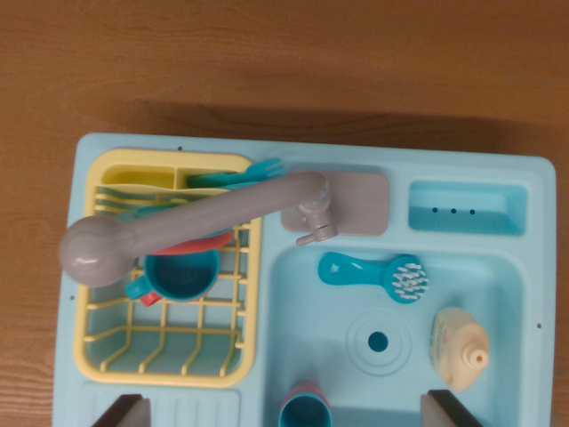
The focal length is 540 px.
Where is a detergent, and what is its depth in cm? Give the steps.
Position in the image: (458, 349)
Edges: (460, 308), (460, 391)
Apparent span = 391 - 308 = 83 px
Actual span ≈ 6.8 cm
Depth = focal length · actual span / apparent span = 540 · 6.8 / 83 = 44.2 cm
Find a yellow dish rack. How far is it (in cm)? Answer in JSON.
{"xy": [93, 356], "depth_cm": 43.2}
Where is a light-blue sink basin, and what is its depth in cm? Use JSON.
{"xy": [303, 356], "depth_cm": 48.4}
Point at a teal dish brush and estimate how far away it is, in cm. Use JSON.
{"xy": [372, 274], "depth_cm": 48.1}
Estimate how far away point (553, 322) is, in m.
0.428
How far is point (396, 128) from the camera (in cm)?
53.3
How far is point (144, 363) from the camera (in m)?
0.427
